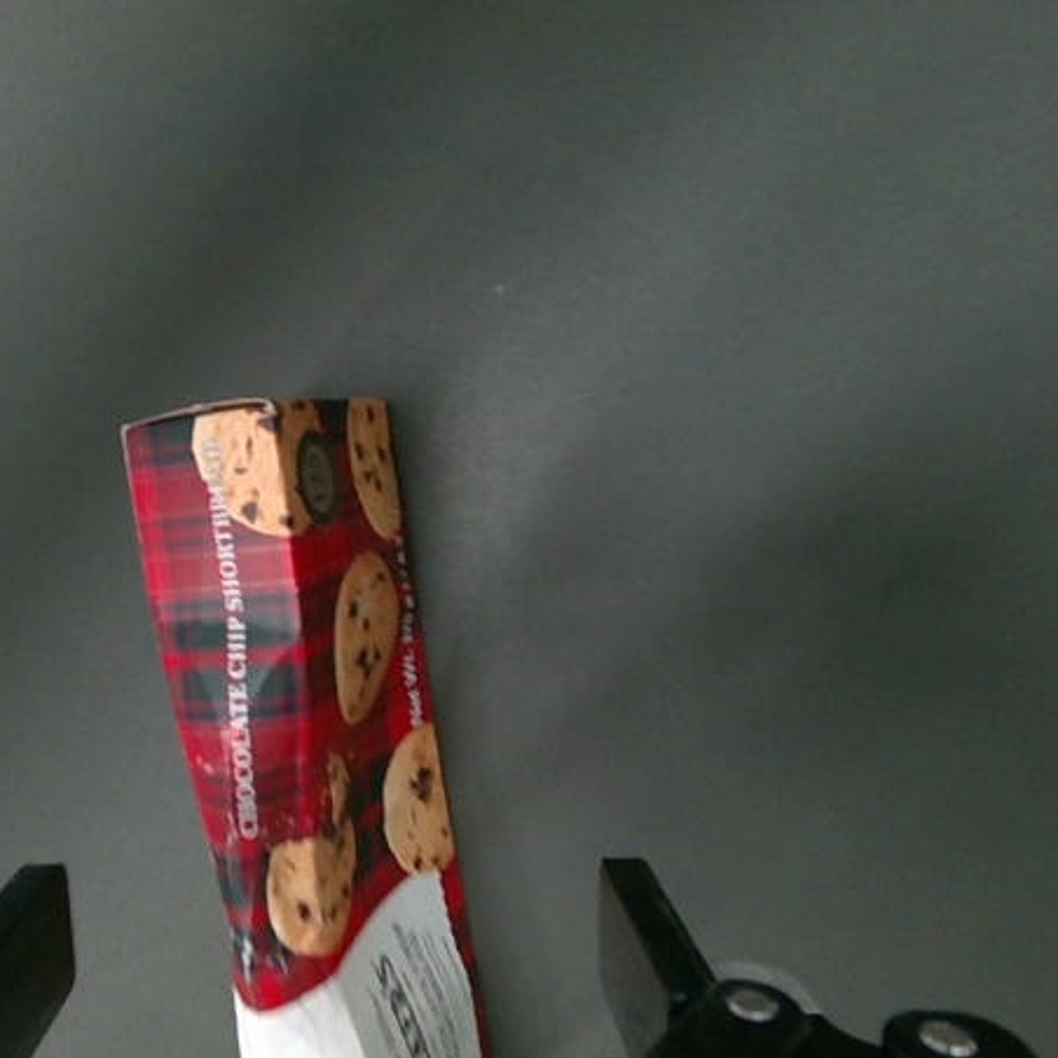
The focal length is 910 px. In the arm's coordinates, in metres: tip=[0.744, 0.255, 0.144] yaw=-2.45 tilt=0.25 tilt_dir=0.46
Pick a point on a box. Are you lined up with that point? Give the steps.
Box: pixel (310, 679)
Spot straight below the gripper: (463, 684)
Gap right in the picture: about -0.022 m
Gap up in the picture: about 0.020 m
Picture right, in the arm's axes = (cos(yaw), sin(yaw)) = (cos(-2.45), sin(-2.45)) = (-0.770, -0.638)
Picture up, in the arm's axes = (-sin(yaw), cos(yaw)) = (0.638, -0.770)
Move = gap right * picture right + gap up * picture up = -0.022 * (-0.770, -0.638) + 0.020 * (0.638, -0.770) = (0.030, -0.001) m
New position = tip + move = (0.744, 0.255) + (0.030, -0.001) = (0.774, 0.254) m
Length of the move = sqrt(0.030^2 + (-0.001)^2) = 0.030 m
Lined up (within 0.02 m)? 0.030 >= 0.02, so no
